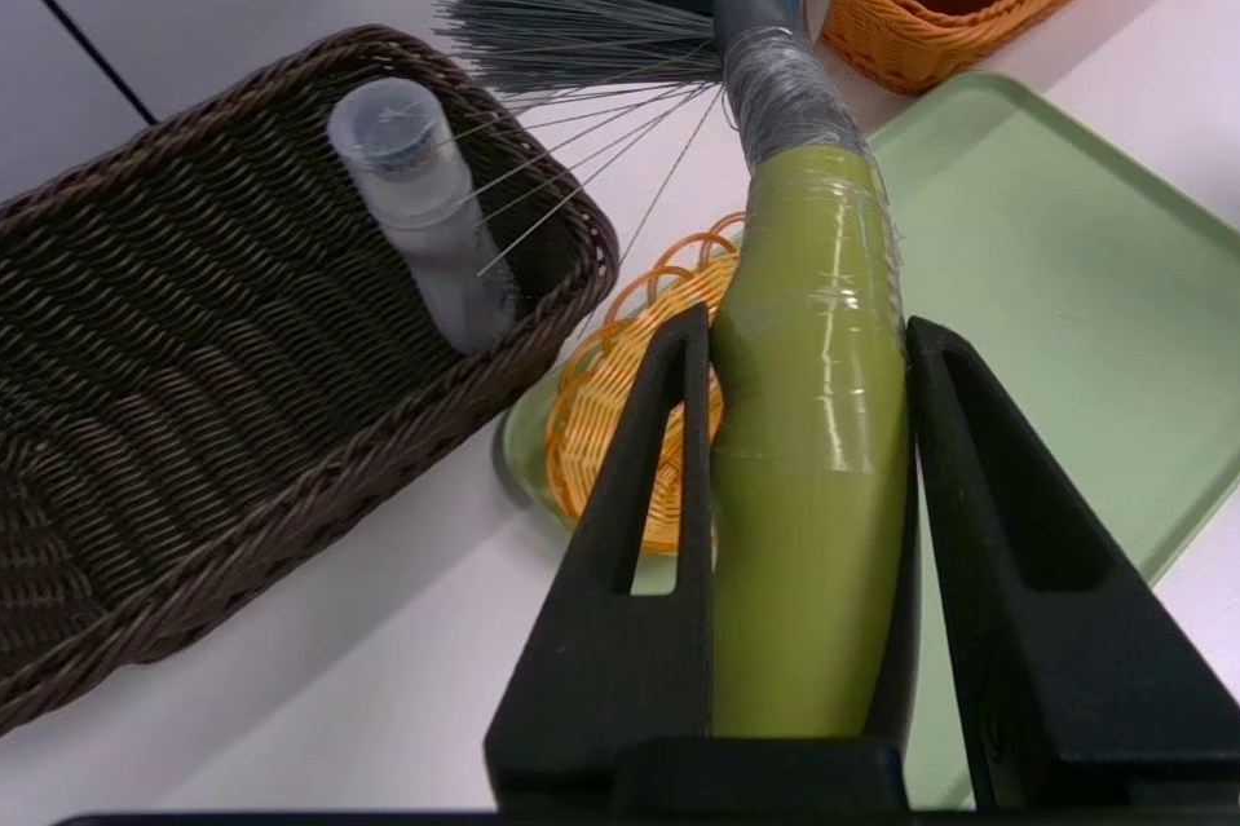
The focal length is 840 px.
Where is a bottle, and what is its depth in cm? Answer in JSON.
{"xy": [387, 123], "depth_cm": 29.8}
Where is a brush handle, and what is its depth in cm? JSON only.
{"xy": [812, 462], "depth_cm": 10.7}
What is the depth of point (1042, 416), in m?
0.421
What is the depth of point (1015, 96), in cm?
52.0
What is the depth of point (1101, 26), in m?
0.561
